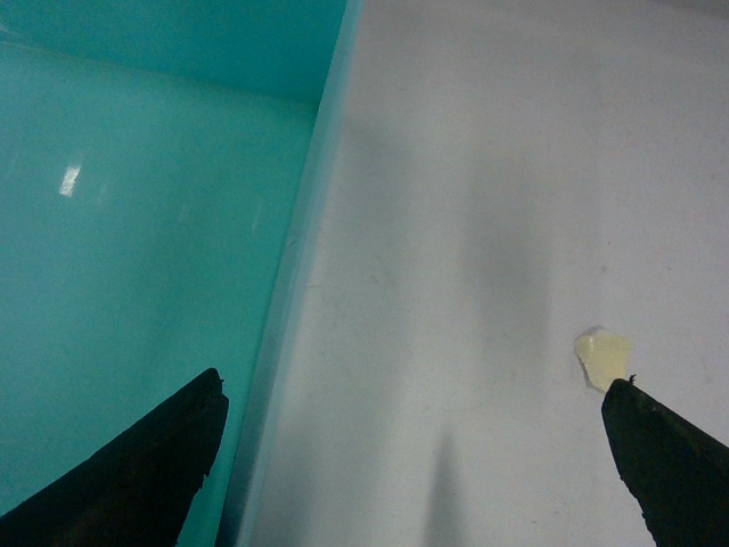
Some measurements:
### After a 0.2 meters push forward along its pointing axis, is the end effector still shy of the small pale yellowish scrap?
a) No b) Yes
a)

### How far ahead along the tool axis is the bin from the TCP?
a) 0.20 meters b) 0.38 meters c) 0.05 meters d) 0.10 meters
d)

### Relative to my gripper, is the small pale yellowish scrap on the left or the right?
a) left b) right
b)

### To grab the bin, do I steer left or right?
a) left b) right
a)

